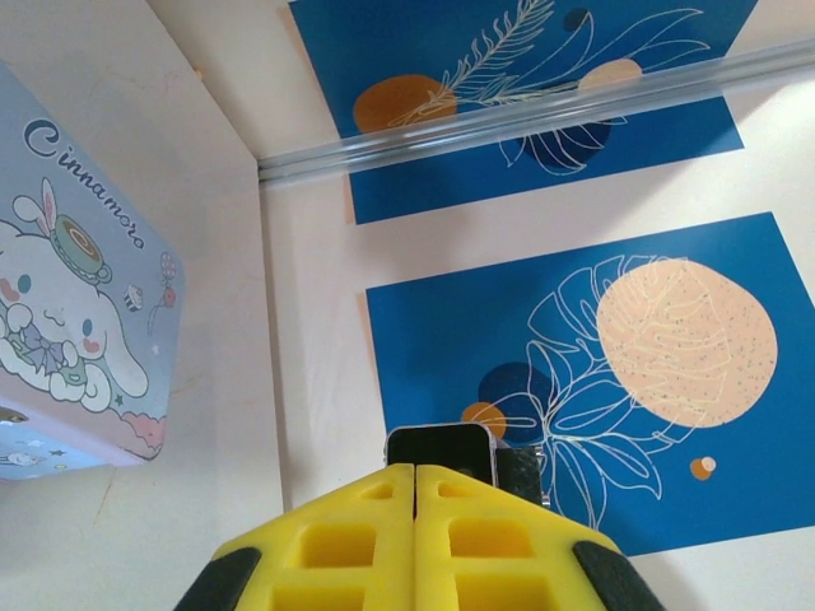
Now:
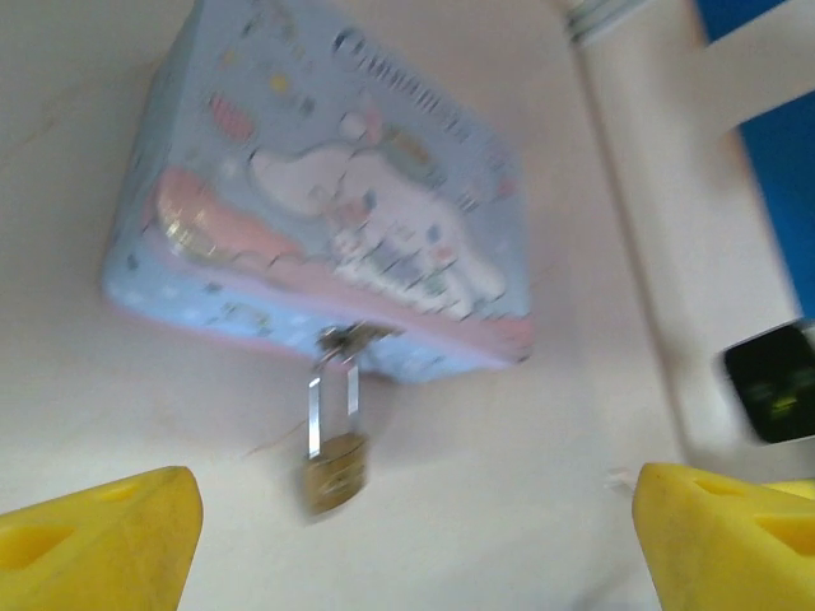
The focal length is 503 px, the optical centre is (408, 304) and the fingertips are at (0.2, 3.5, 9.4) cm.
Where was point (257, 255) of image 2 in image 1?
out of view
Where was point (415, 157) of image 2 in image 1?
[86, 252]
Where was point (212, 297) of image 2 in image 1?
out of view
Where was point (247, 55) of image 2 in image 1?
out of view
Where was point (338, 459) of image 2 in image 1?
out of view
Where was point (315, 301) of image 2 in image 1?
out of view
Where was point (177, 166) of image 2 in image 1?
out of view
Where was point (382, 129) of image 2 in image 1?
[56, 219]
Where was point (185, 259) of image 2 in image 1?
out of view
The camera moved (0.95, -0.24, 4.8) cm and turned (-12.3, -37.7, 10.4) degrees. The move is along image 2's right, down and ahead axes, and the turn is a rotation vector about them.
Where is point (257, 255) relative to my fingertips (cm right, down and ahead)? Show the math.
In image 1: out of view, so can't triangulate
Estimated depth ≈ 15.0 cm
Right of the camera = (x - centre x) * depth / focal length = (257 - 408) * 15.0 / 503 = -4.5 cm
Down from the camera = (y - centre y) * depth / focal length = (255 - 304) * 15.0 / 503 = -1.5 cm
From the fingertips = (right, down, depth) - fingertips = (-4.5, -1.5, 15.0) - (0.2, 3.5, 9.4) = (-4.7, -5.0, 5.6) cm
Between the fingers? no
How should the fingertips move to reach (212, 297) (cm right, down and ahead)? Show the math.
In image 1: out of view, so can't triangulate
Estimated depth ≈ 16.4 cm
Right of the camera = (x - centre x) * depth / focal length = (212 - 408) * 16.4 / 503 = -6.4 cm
Down from the camera = (y - centre y) * depth / focal length = (297 - 304) * 16.4 / 503 = -0.2 cm
From the fingertips = (right, down, depth) - fingertips = (-6.4, -0.2, 16.4) - (0.2, 3.5, 9.4) = (-6.6, -3.7, 7.0) cm
Between the fingers? no
